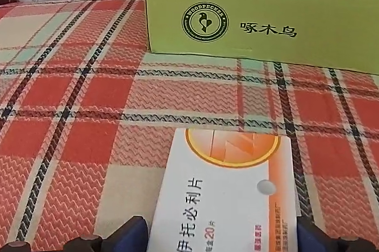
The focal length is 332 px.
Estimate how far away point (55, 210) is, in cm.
16.1
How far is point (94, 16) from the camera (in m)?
0.311
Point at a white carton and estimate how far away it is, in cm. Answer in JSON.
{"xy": [224, 219], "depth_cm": 14.2}
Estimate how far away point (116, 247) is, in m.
0.109
